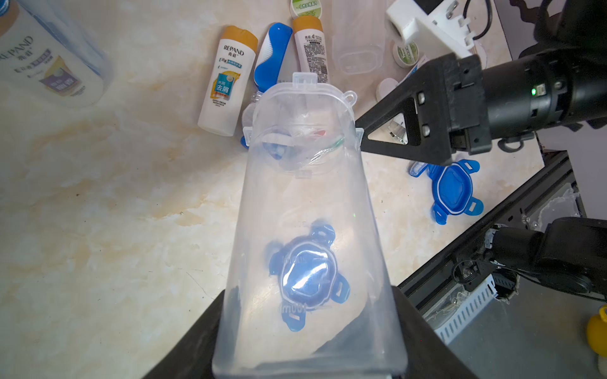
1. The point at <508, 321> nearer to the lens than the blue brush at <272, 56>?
No
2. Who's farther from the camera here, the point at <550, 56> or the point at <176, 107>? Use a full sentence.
In this photo, of the point at <550, 56> and the point at <176, 107>, the more distant one is the point at <176, 107>.
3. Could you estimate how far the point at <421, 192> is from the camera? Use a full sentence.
The point at <421, 192> lies at roughly 0.355 metres from the camera.
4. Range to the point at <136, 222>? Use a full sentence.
Measured from the camera, the point at <136, 222> is 0.227 metres away.
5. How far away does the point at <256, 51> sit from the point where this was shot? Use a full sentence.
The camera is separated from the point at <256, 51> by 0.259 metres.
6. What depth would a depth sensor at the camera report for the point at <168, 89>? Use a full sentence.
In camera coordinates, the point at <168, 89> has a depth of 0.242 metres.
